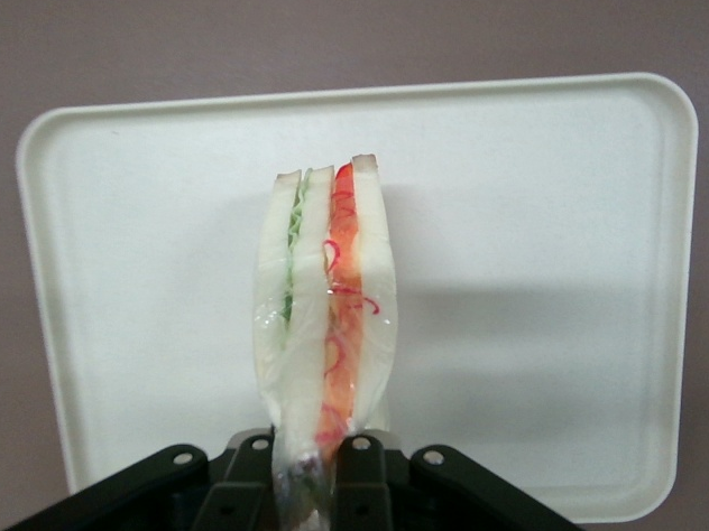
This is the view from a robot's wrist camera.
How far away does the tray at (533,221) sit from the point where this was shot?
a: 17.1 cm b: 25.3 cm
b
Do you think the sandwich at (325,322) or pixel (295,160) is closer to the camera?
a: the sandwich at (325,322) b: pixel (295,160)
a
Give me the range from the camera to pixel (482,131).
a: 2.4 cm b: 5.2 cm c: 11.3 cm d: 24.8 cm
d
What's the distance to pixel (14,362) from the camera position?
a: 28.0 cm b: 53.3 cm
a
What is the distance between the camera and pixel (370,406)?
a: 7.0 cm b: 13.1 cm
b
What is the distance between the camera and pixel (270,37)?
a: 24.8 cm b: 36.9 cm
a
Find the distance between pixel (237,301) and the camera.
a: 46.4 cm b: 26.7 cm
b
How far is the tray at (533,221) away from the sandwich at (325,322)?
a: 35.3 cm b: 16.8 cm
b
